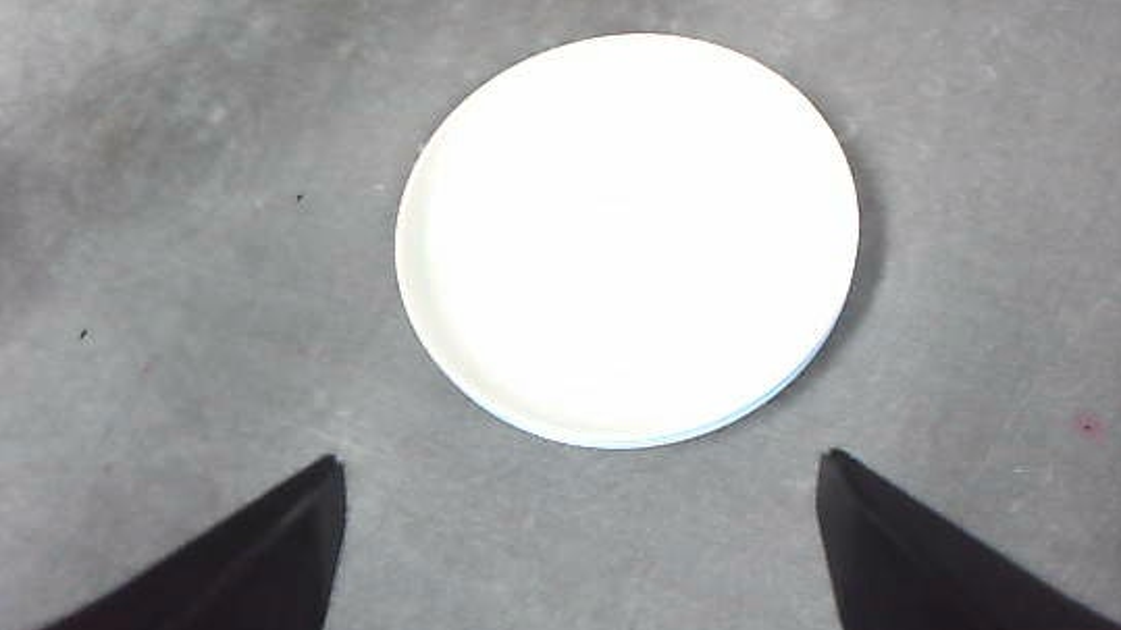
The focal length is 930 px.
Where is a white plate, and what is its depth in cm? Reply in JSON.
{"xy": [631, 215], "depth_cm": 44.2}
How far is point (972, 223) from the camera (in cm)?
42.0
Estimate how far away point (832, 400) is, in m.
0.391
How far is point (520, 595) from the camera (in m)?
0.374
